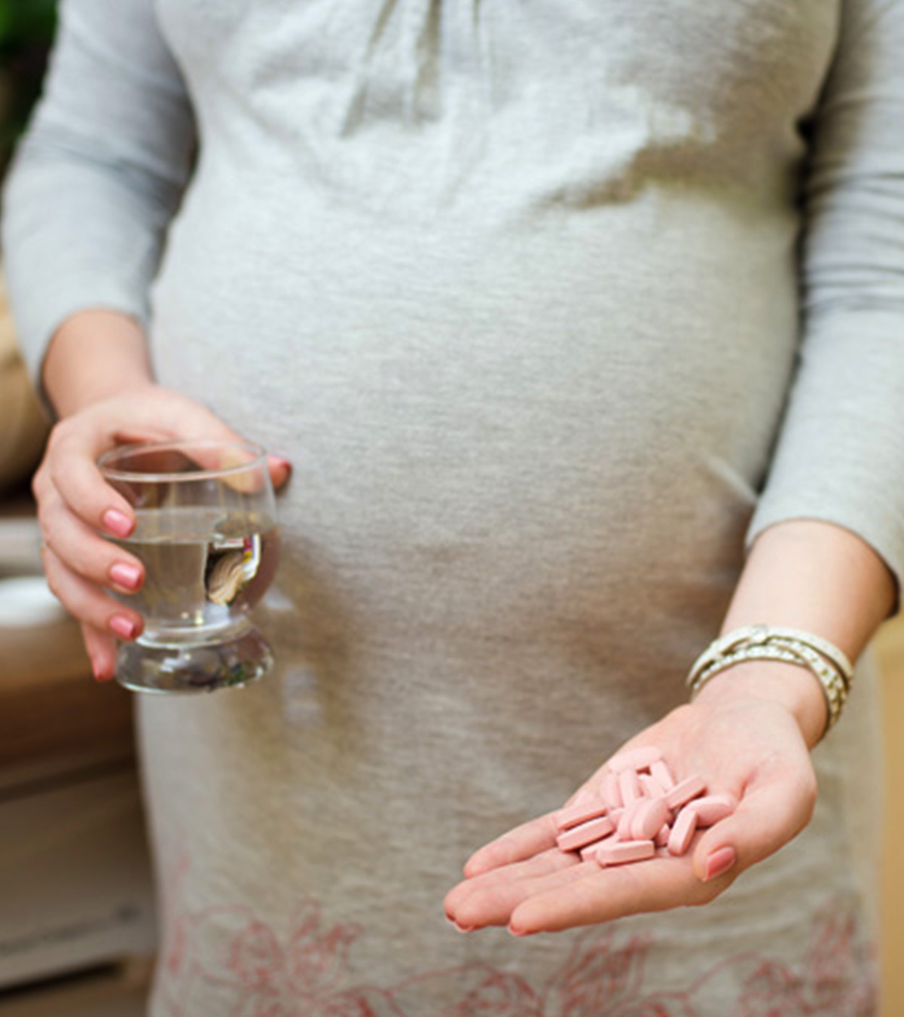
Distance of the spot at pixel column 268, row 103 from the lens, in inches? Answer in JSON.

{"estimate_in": 31.1}

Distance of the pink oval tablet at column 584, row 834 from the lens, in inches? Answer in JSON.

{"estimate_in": 25.4}

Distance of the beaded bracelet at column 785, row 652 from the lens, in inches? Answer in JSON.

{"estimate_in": 27.5}

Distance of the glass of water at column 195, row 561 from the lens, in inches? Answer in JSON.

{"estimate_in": 27.7}

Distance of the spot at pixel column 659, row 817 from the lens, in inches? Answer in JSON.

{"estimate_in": 25.3}

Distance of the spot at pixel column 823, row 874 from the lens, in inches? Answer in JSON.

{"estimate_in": 32.3}

